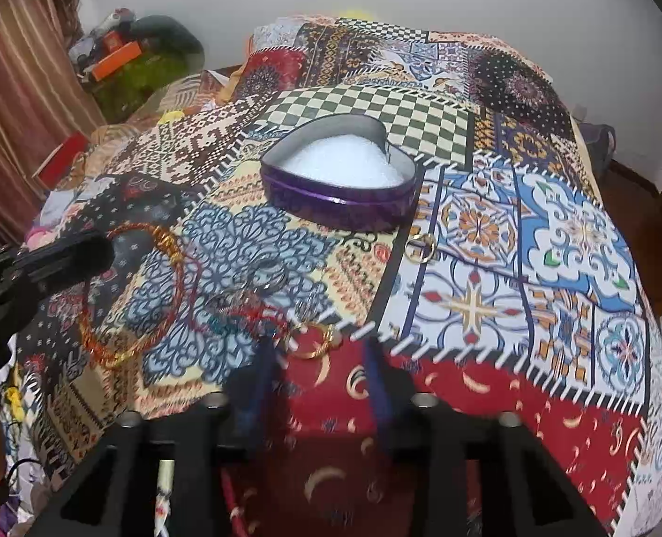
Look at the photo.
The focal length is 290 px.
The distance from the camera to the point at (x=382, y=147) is 20.4 centimetres.
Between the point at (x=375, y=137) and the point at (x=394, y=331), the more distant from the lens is the point at (x=375, y=137).
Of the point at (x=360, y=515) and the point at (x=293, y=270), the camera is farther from the point at (x=293, y=270).
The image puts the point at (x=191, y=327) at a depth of 13.8 centimetres.
